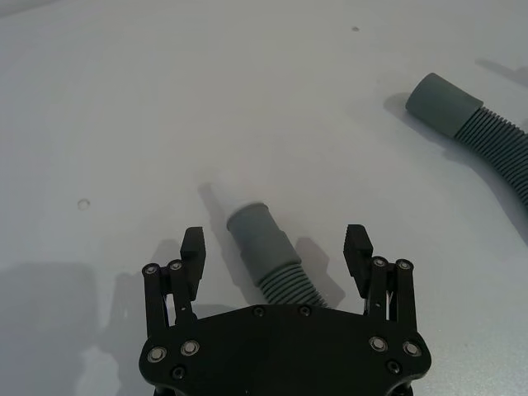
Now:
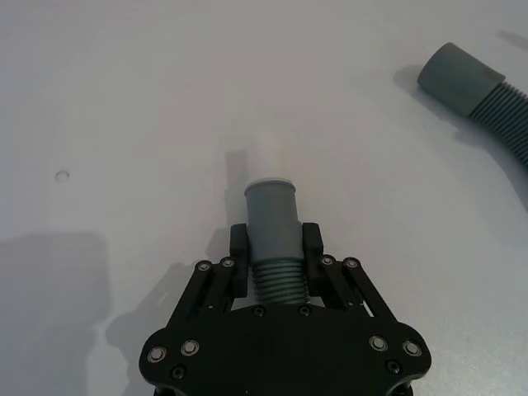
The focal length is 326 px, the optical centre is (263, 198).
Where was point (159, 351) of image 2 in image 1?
on the gripper
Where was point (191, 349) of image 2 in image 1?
on the gripper
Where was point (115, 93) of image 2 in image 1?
[129, 126]
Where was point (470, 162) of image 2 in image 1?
[458, 179]
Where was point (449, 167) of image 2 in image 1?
[438, 185]
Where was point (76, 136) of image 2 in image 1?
[95, 167]
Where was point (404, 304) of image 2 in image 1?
hidden
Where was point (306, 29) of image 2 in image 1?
[302, 62]
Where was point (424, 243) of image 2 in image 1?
[419, 256]
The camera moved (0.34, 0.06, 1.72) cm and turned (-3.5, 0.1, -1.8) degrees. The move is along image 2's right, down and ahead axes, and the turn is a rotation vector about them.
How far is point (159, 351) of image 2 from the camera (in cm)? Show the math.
Match in image 1: it moves with the camera, so can't triangulate
Depth ≈ 10.1 cm
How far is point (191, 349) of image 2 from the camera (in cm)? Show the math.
Match in image 1: it moves with the camera, so can't triangulate
Depth ≈ 10.0 cm
